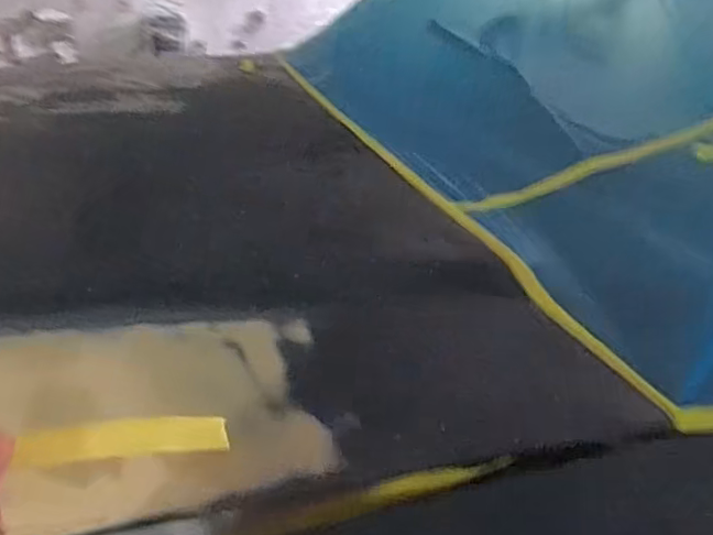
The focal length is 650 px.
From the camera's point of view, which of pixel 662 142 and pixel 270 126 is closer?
pixel 662 142

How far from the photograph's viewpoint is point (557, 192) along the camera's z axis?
1.996 feet

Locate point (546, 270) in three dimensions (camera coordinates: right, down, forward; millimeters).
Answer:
(162, 2, 561)

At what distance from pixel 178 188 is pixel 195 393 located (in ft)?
1.31

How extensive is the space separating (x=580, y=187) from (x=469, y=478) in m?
0.31

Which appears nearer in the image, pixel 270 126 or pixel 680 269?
pixel 680 269

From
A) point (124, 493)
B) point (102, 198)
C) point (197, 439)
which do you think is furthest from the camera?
point (102, 198)

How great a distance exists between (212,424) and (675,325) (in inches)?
14.19

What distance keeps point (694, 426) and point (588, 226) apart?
8.02 inches

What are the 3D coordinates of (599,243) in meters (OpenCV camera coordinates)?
(0.204, -0.020, 0.555)

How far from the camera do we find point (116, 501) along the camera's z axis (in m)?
0.34

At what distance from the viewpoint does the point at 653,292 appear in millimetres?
502

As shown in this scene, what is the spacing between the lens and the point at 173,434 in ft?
0.84

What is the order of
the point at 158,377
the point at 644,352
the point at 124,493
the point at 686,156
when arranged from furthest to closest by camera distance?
the point at 686,156 > the point at 644,352 > the point at 158,377 > the point at 124,493

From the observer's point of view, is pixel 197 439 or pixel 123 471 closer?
pixel 197 439

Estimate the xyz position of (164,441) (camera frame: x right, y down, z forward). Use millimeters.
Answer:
(-76, 69, 255)

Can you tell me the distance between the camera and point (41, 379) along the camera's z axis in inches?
16.71

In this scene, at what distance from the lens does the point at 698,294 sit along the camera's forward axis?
479 mm

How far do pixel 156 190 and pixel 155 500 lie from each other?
0.49 meters

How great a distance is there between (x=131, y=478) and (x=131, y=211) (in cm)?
47.0

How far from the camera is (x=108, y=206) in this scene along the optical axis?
0.77 m

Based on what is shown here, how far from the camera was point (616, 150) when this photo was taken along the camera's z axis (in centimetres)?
61.2

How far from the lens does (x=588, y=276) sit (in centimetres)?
54.0
